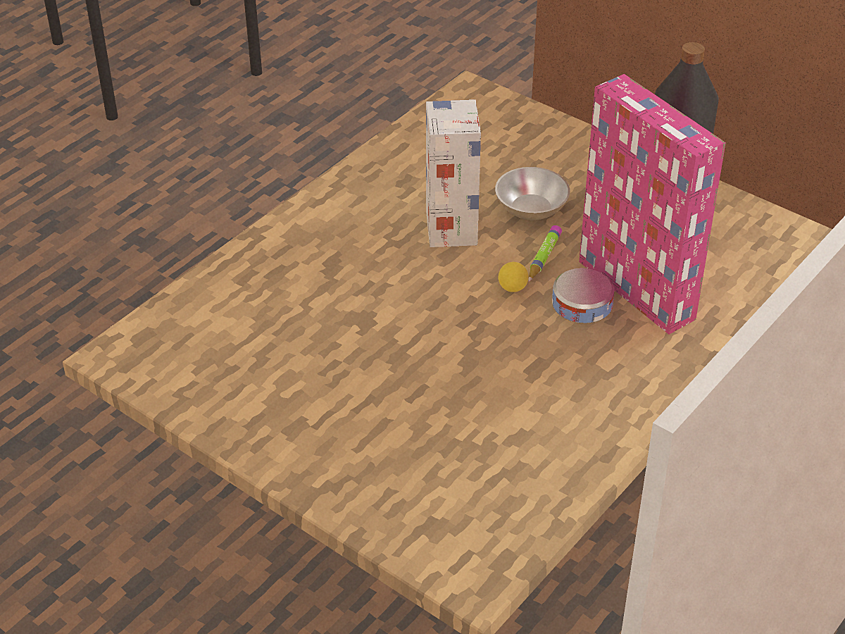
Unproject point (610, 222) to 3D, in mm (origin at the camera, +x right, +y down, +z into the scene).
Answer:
(260, -131, 2045)

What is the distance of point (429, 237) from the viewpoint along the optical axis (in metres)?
2.164

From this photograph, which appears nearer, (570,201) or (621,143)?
(621,143)

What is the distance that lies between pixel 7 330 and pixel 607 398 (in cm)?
150.9

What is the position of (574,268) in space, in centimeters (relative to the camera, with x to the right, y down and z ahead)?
(21.5, -6.8, 208.9)

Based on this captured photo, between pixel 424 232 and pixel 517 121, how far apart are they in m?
0.322

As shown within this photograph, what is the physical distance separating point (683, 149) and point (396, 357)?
475 mm

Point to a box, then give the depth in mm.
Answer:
[649, 201], 1951 mm

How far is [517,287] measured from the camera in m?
2.083

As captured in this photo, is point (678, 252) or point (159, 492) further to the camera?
point (159, 492)

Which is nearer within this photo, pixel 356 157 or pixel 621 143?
pixel 621 143

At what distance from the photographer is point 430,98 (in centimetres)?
246.0

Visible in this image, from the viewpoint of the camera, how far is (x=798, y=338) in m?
1.462

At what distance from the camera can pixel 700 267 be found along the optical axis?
1.990 m

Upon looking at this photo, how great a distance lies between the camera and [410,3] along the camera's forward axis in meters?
3.925

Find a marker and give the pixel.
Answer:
[544, 251]

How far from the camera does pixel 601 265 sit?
210.7 centimetres

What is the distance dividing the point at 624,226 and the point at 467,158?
0.240 metres

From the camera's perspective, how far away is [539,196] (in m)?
2.261
